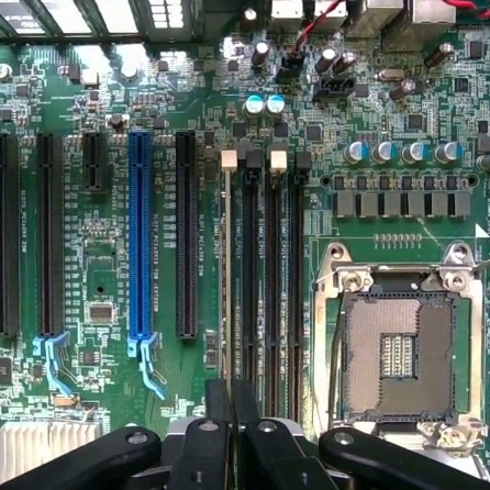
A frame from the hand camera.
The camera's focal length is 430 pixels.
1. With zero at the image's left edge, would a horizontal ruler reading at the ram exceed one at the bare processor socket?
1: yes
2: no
2
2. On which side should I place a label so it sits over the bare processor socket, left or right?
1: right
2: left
1
